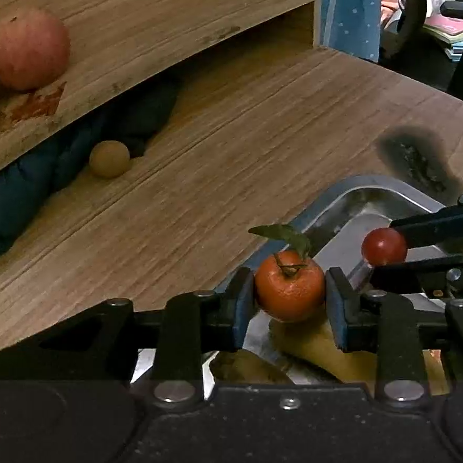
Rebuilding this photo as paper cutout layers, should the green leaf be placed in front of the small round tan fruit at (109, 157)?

yes

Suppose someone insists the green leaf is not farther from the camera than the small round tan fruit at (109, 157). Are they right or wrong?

right

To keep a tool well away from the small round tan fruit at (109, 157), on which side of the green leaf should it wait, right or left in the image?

right

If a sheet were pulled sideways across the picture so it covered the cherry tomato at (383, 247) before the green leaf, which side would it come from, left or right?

right

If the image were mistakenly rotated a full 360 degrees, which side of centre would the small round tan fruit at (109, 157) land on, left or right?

left

